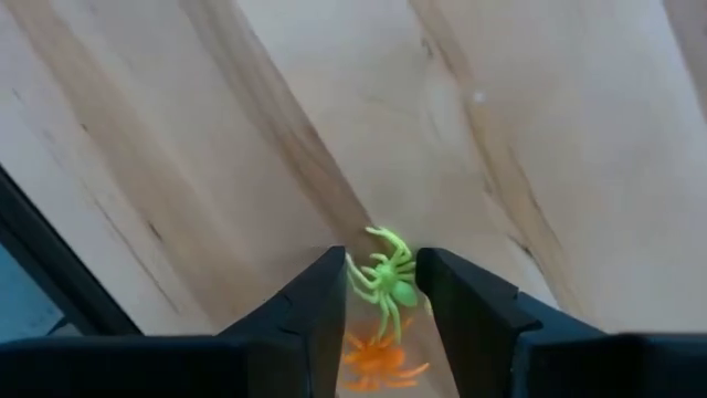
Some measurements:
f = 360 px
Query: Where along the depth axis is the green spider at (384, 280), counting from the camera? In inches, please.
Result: 3.9 in, roughly.
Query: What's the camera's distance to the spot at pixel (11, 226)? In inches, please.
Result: It's about 4.0 in away.
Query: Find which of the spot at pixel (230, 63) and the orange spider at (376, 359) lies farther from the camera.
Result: The orange spider at (376, 359) lies farther out.
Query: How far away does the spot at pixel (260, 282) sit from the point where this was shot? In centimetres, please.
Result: 10.3 cm, roughly.
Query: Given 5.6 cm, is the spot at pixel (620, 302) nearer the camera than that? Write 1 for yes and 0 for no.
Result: 0
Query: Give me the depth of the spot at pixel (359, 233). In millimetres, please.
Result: Its depth is about 97 mm.
